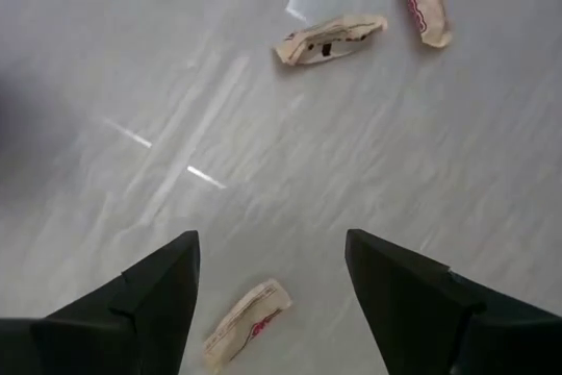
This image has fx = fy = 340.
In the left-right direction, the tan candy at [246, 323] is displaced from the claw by 6mm left.
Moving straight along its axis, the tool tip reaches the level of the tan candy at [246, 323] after 88mm.
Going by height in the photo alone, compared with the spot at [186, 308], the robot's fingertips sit higher.
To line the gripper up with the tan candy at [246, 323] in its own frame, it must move 107mm down.
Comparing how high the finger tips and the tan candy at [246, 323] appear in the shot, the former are higher.
